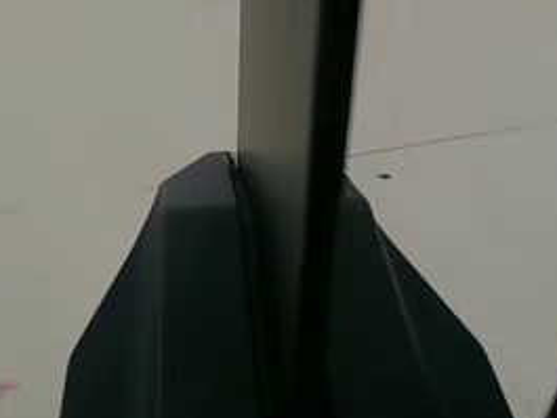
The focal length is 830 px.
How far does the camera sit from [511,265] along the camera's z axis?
235 mm

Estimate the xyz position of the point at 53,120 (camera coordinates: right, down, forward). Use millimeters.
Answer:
(-82, -31, 291)

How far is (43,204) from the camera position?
254mm

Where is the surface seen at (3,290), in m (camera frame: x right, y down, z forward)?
(-0.076, 0.023, 0.224)

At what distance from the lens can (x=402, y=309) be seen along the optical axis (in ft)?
0.24

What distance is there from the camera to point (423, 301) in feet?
0.25

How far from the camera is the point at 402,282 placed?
7.6cm

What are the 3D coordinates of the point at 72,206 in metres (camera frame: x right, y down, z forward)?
(-0.065, 0.000, 0.253)

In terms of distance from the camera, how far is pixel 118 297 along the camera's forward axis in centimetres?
7.5

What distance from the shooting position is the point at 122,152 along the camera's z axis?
276 millimetres

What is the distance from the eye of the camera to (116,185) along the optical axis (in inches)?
10.34

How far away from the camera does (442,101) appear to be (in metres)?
0.30
